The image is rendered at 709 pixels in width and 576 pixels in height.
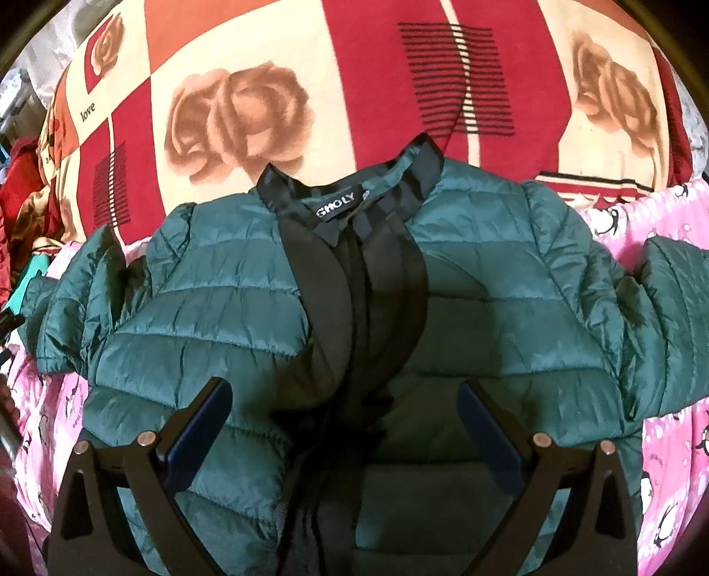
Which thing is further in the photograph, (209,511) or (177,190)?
(177,190)

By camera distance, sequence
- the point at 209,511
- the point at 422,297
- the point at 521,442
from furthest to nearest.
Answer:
the point at 422,297 → the point at 209,511 → the point at 521,442

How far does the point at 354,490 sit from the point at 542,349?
5.36 inches

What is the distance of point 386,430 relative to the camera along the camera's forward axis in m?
0.12

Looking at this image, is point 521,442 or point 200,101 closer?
point 521,442

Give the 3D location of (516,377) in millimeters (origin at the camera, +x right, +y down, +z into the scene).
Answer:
(101, 43, 131)

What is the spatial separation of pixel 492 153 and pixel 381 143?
4.46 inches

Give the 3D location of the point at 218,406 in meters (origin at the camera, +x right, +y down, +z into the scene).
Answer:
(-0.048, 0.040, 0.092)

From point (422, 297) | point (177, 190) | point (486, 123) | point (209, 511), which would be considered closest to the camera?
point (209, 511)

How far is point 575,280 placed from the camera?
5.80 inches

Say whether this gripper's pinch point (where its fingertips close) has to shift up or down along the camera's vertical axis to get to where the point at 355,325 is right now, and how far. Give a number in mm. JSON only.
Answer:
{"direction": "up", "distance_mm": 23}

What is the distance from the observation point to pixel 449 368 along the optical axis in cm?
14.2

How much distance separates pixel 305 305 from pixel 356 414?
7.7cm

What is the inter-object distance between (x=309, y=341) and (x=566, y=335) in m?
0.17

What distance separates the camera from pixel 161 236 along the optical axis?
24.7cm

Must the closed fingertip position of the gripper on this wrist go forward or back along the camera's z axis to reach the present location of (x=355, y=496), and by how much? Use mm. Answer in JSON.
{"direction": "back", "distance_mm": 24}

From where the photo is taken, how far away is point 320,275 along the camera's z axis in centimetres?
18.3

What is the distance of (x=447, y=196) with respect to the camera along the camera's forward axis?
20.2cm

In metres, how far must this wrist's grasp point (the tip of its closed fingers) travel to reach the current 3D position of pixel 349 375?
0.01

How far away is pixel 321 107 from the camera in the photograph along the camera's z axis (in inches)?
8.67

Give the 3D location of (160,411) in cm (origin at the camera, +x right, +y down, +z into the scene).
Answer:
(-12.0, 7.2, 14.0)

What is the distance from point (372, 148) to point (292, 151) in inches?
3.23

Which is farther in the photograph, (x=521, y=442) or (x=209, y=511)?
(x=209, y=511)

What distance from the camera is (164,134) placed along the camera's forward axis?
9.79 inches

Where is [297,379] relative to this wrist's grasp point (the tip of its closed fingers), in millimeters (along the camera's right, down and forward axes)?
(-26, 5, 13)

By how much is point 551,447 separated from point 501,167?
26.1cm

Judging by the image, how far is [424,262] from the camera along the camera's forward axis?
183mm
